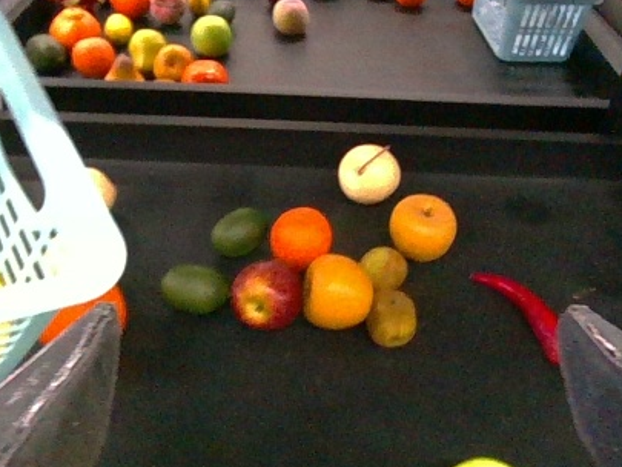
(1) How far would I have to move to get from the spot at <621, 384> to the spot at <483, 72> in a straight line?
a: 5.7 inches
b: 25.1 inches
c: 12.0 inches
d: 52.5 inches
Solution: d
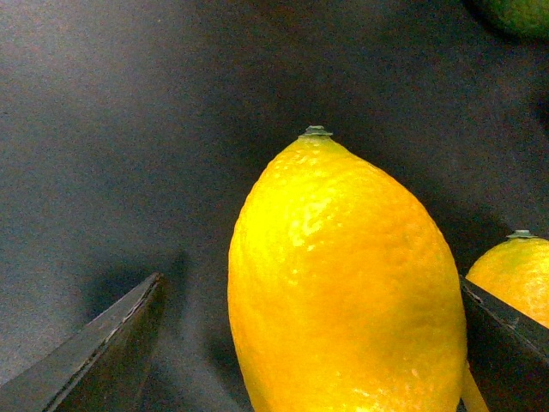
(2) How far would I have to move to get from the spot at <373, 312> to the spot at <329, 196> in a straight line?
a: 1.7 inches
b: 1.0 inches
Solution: b
